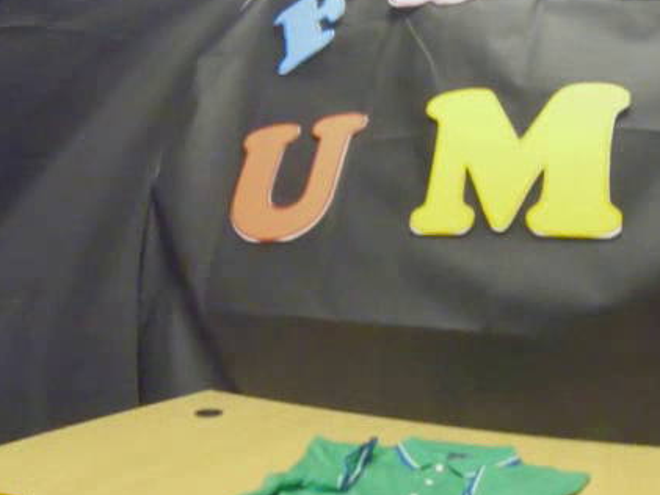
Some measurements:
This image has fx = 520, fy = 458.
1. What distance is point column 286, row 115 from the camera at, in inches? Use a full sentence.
Point column 286, row 115 appears at a camera distance of 45 in.
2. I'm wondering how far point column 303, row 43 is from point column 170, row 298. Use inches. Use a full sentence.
Going straight from point column 170, row 298 to point column 303, row 43 covers 30 in.
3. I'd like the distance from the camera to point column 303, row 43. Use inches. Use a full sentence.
From the viewpoint of this photo, point column 303, row 43 is 48 in away.
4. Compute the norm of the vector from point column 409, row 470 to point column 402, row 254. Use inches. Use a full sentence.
Going straight from point column 409, row 470 to point column 402, row 254 covers 16 in.
